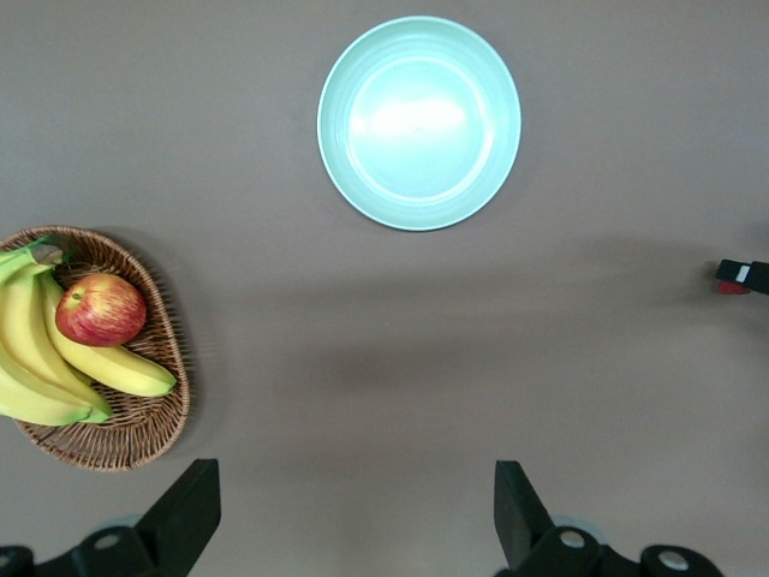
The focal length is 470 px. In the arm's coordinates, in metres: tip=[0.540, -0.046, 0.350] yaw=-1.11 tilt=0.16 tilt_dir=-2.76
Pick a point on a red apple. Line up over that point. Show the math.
Red apple: at (102, 309)
Spot straight below the gripper: (382, 271)
Error right in the picture: about -0.267 m
Error up in the picture: about -0.017 m
Picture right, in the arm's axes = (cos(yaw), sin(yaw)) = (cos(-1.11), sin(-1.11)) = (0.445, -0.896)
Picture up, in the arm's axes = (-sin(yaw), cos(yaw)) = (0.896, 0.445)
Move = error right * picture right + error up * picture up = -0.267 * (0.445, -0.896) + (-0.017) * (0.896, 0.445) = (-0.134, 0.232) m
Target = tip + move = (0.540, -0.046) + (-0.134, 0.232) = (0.406, 0.186) m
Length of the move = sqrt((-0.134)^2 + 0.232^2) = 0.268 m
Lined up to begin with (within 0.02 m)? 0.268 >= 0.02, so no
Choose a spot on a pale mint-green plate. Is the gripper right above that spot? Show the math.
Pale mint-green plate: at (421, 107)
Spot straight below the gripper: (382, 271)
Error right in the picture: about 0.042 m
Error up in the picture: about 0.166 m
Picture right, in the arm's axes = (cos(yaw), sin(yaw)) = (cos(-1.11), sin(-1.11)) = (0.445, -0.896)
Picture up, in the arm's axes = (-sin(yaw), cos(yaw)) = (0.896, 0.445)
Move = error right * picture right + error up * picture up = 0.042 * (0.445, -0.896) + 0.166 * (0.896, 0.445) = (0.167, 0.036) m
Target = tip + move = (0.540, -0.046) + (0.167, 0.036) = (0.707, -0.010) m
Length of the move = sqrt(0.167^2 + 0.036^2) = 0.171 m
Lined up (within 0.02 m)? 0.171 >= 0.02, so no
